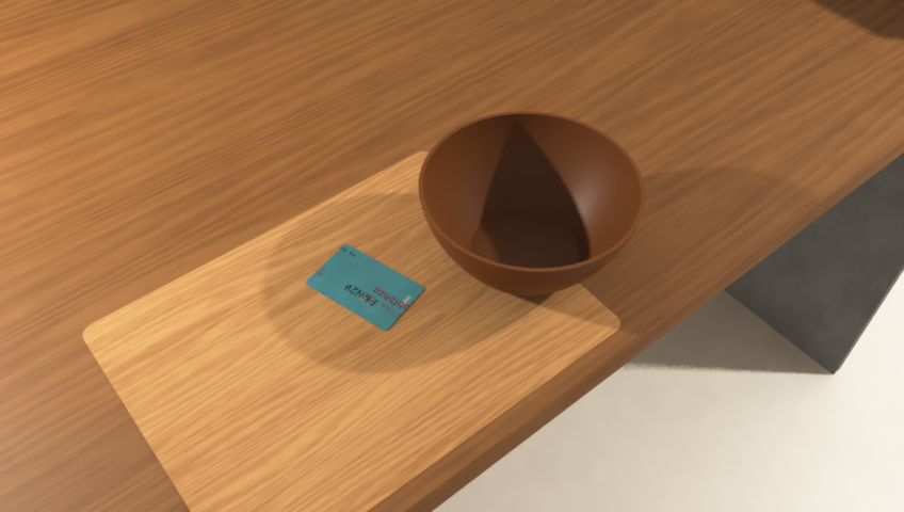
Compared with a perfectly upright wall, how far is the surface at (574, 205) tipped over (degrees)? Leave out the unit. 35
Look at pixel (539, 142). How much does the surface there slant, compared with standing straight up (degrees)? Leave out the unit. 22
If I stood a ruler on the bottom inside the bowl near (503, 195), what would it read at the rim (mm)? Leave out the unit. 78
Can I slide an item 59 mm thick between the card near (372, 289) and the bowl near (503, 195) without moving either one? no
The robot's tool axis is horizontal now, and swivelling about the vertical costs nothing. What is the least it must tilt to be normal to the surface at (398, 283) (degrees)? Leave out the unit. 90
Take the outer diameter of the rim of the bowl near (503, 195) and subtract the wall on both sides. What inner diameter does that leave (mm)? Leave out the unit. 171
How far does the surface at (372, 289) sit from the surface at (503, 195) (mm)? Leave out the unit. 147
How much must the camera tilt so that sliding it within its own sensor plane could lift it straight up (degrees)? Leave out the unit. 49
